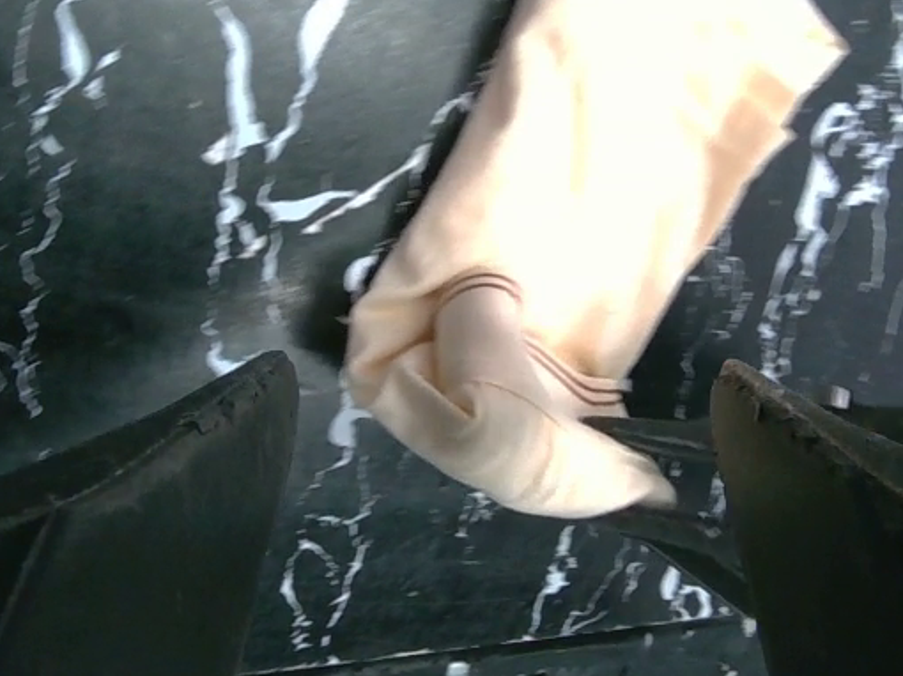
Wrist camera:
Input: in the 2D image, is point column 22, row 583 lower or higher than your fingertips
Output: Lower.
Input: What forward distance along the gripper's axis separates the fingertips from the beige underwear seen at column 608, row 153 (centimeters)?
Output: Approximately 7.6 centimeters.
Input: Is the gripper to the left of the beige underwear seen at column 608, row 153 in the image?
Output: yes
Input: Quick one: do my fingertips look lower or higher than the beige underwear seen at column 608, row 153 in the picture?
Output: Lower.
